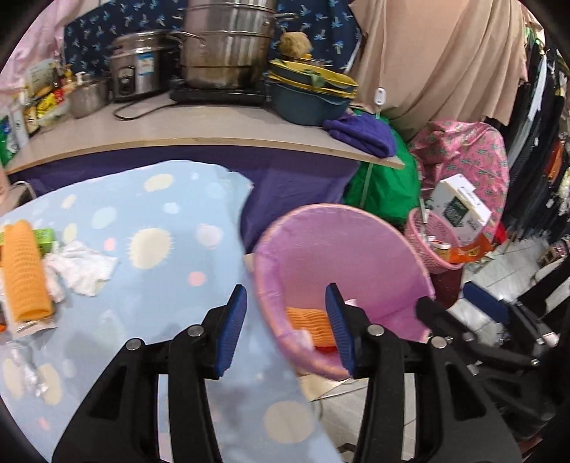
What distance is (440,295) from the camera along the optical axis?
62.1 centimetres

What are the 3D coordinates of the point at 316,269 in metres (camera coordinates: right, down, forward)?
(0.053, 0.064, 0.366)

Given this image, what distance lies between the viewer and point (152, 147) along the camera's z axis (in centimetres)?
36.9

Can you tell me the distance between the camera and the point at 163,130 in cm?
38.7

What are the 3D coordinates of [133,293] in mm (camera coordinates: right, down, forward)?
(-172, 70, 197)

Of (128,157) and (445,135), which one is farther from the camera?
(445,135)

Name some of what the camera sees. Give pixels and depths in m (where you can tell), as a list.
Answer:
- green box [45,238]
- counter [178,131]: 0.387 m
- purple towel [363,133]: 0.450 m
- crumpled white tissue [82,270]
- blue spotted cloth [160,220]: 0.268 m
- foil scrap [32,377]

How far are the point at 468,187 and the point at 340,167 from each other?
0.627 metres

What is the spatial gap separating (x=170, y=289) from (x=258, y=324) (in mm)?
105

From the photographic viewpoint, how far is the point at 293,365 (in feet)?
0.655

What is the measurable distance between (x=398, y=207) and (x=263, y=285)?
24.12 inches

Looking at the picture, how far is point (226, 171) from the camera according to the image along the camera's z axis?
0.422 meters

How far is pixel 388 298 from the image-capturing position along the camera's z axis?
0.320m

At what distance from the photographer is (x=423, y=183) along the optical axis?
86.4cm

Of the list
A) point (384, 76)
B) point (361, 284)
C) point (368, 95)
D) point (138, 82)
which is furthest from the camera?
point (368, 95)

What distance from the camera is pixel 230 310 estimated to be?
93 mm

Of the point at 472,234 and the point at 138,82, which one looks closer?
the point at 138,82

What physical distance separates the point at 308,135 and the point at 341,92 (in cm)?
13.4
